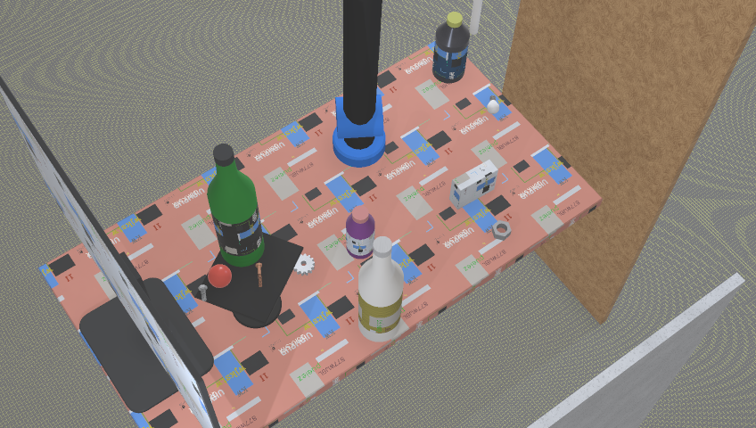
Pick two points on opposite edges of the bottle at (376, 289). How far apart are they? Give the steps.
Actual span ≈ 7.2 cm
Edge pixels: (358, 289), (402, 289)
Span in the image = 402 − 358 = 44 px
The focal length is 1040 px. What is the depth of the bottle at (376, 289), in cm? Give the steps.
Depth = focal length × actual span / span in the image = 1040 × 7.2 / 44 = 170.2 cm
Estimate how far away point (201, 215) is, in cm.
200.0
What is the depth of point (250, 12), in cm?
340.2
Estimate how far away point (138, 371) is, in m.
1.830
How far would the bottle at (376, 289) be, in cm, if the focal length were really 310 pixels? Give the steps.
Depth = focal length × actual span / span in the image = 310 × 7.2 / 44 = 50.7 cm
